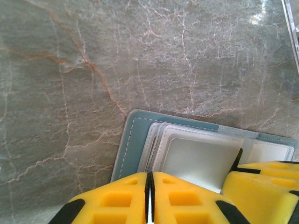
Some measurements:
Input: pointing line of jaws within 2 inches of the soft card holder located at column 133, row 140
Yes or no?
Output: yes
